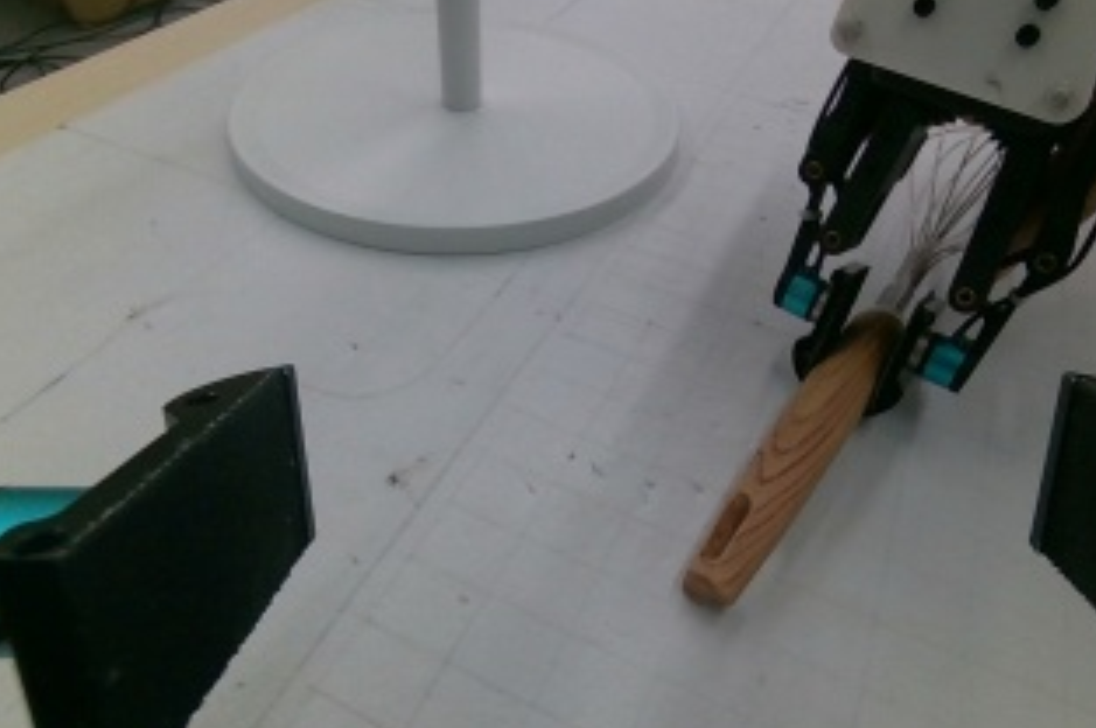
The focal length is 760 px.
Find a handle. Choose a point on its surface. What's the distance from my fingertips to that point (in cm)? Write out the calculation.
Where the fingertips would meet: at (660, 407), depth ≈ 11.4 cm
Handle: at (814, 425), depth ≈ 22.3 cm
Forward = object depth − fingertip depth = 22.3 − 11.4 = 10.9 cm
Right of the fingertips ≈ 5.4 cm
Down from the fingertips ≈ 1.2 cm
Total distance = √(forward² + right² + down²) = √(10.9² + 5.4² + 1.2²) = 12.2 cm
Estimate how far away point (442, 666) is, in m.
0.18
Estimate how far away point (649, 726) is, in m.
0.18
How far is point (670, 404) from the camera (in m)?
0.25
